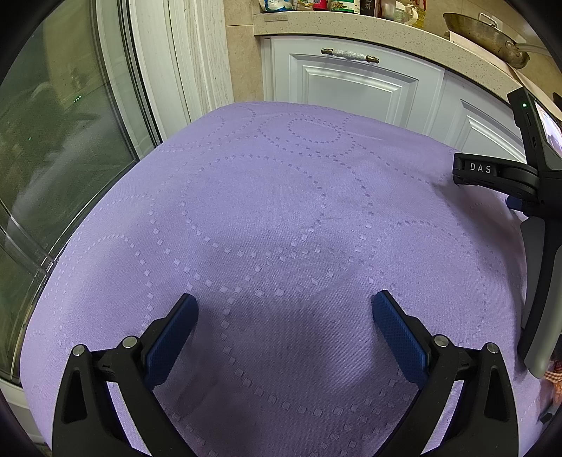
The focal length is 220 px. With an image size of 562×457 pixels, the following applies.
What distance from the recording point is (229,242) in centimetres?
12.8

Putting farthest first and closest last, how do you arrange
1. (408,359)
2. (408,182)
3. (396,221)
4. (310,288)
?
(408,182)
(396,221)
(310,288)
(408,359)

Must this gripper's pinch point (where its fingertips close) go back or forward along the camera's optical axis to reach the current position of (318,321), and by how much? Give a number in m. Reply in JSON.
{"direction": "back", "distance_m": 0.028}

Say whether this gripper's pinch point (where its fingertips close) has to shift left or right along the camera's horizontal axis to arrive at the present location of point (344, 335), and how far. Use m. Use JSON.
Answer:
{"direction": "right", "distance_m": 0.031}

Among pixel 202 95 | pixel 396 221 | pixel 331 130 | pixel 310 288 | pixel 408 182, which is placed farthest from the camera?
pixel 202 95

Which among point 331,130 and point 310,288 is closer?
point 310,288

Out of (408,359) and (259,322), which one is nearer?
(408,359)

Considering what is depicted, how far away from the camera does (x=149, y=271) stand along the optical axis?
0.378ft

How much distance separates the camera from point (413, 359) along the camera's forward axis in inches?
2.49

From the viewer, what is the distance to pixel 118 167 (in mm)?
326

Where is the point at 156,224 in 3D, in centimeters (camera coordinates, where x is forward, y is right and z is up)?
(13.7, -9.3, 0.9)

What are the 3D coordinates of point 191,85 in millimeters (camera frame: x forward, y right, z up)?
(309, -178, 287)

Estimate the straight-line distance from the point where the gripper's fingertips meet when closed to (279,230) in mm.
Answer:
39

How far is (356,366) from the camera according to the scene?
88 millimetres

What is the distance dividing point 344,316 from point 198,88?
1.447ft

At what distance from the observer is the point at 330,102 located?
0.423 m

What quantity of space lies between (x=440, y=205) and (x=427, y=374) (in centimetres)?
15.0

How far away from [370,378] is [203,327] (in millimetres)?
89

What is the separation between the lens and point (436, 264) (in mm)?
118

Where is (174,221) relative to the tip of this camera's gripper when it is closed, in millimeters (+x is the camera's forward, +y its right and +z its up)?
(8, -77, 45)

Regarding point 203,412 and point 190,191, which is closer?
point 203,412

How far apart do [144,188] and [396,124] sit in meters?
0.486

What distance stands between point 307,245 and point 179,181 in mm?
121

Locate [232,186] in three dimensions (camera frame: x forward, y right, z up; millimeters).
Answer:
(158, -40, 38)

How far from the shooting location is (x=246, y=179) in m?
0.163

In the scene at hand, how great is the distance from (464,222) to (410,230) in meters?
0.068

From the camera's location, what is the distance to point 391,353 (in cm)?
9.0
